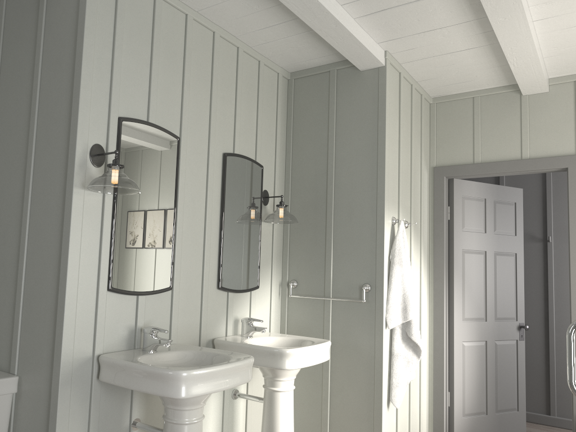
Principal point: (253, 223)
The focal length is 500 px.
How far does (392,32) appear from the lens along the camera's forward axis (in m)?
3.04

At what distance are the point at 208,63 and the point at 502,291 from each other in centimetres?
302

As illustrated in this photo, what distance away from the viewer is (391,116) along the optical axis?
3359 millimetres

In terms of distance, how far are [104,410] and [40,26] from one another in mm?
1893

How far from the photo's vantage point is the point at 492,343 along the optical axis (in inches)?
159

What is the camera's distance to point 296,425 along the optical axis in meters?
3.42

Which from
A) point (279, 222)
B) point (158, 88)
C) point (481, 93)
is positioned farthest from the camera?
point (481, 93)

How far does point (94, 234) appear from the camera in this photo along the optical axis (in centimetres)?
228

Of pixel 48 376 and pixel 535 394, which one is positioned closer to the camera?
pixel 48 376

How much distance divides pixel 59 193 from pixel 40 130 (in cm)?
37

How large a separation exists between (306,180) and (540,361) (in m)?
2.98

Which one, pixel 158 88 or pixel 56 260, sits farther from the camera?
pixel 158 88

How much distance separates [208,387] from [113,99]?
1.39 meters

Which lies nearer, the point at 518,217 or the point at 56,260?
the point at 56,260

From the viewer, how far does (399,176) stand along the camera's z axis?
3.44m

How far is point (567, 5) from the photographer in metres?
2.67

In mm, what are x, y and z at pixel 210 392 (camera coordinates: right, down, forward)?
(-178, 703, 2066)

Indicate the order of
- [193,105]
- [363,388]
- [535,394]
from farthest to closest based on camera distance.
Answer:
[535,394] → [363,388] → [193,105]

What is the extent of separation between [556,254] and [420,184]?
181 centimetres

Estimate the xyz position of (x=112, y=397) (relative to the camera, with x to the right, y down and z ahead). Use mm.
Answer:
(-662, 817, 2341)

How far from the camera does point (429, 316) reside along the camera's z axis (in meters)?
3.96

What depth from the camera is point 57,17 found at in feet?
7.90

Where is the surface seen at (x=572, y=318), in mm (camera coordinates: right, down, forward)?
(2179, 644, 3396)
